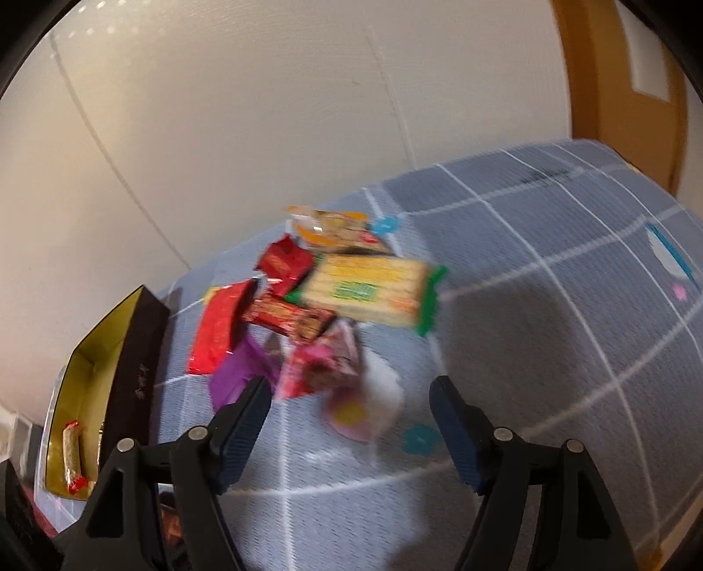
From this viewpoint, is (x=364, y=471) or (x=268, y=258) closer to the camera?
(x=364, y=471)

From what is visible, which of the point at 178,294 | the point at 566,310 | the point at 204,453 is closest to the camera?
the point at 204,453

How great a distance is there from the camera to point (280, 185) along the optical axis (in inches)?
13.40

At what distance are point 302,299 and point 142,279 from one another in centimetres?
39.5

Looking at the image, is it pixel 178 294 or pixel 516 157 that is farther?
pixel 178 294

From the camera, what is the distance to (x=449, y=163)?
11.82 inches

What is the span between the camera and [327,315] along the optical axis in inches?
7.54

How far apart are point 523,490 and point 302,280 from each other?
22.2 cm

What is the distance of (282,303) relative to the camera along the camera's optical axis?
21.0 cm

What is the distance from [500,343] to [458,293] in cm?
4.9

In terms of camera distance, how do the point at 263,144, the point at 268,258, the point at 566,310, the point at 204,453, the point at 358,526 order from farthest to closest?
the point at 263,144 > the point at 268,258 > the point at 566,310 > the point at 358,526 > the point at 204,453

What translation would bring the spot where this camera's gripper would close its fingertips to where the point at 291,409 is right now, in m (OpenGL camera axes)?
(-0.039, -0.031, -0.037)

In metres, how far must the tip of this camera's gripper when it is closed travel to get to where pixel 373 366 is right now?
0.040

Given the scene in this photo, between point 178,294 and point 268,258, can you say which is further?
point 178,294

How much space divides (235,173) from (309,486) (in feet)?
1.193

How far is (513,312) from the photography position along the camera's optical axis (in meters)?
0.154

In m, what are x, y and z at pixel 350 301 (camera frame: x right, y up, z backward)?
(0.001, 0.004, -0.184)

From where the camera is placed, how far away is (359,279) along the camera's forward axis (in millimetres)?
195

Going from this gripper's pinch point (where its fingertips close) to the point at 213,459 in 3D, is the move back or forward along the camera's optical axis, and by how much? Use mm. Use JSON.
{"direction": "back", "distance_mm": 67}

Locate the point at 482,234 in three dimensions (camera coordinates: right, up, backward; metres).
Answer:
(0.114, 0.062, -0.205)

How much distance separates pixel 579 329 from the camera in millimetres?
127

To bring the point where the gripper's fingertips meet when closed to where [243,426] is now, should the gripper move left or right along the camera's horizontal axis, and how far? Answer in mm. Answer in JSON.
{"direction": "left", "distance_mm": 36}

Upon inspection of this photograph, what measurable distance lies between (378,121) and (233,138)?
191 mm

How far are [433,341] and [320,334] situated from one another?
77 millimetres

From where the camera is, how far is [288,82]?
239 millimetres

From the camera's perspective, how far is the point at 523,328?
0.144 m

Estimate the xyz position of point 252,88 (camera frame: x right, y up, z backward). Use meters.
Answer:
(-0.118, 0.269, -0.234)
